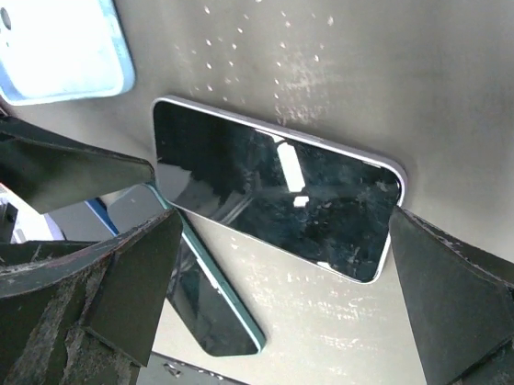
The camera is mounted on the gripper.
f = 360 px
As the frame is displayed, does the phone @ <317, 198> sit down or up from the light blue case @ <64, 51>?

Down

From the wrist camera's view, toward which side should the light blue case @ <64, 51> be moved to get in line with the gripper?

Right

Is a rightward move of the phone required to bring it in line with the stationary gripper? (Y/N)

N

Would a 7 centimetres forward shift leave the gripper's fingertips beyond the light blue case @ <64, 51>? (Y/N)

N

